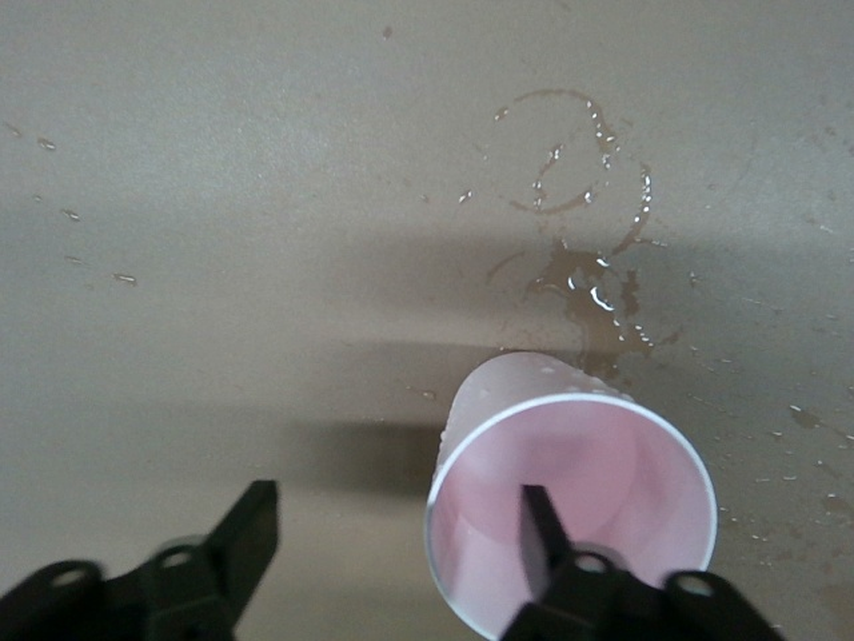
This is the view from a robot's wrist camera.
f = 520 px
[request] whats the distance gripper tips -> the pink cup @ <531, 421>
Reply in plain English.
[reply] Something like 0.076 m.
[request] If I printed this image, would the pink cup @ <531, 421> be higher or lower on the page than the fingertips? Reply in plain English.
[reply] In the image, the pink cup @ <531, 421> appears higher than the fingertips.
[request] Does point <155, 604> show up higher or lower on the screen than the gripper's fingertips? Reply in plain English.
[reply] Point <155, 604> is lower in the picture.
